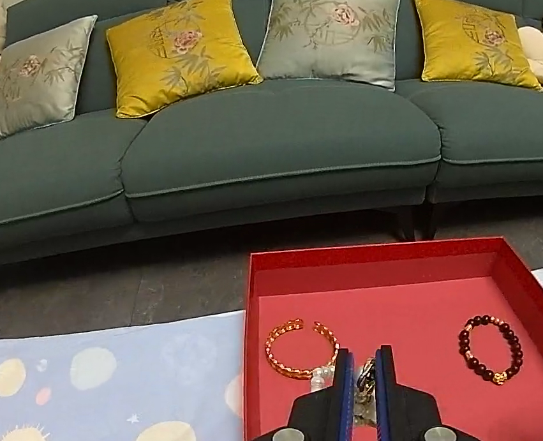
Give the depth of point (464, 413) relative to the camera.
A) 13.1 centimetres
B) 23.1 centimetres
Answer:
B) 23.1 centimetres
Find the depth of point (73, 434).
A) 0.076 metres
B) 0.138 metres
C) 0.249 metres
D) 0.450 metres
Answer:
C) 0.249 metres
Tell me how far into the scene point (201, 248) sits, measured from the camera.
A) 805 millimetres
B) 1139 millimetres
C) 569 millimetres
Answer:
B) 1139 millimetres
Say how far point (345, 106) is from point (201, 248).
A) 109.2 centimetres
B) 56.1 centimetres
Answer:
B) 56.1 centimetres
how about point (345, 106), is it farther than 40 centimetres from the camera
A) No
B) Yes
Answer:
B) Yes
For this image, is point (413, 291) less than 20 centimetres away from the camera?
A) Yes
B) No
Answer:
B) No
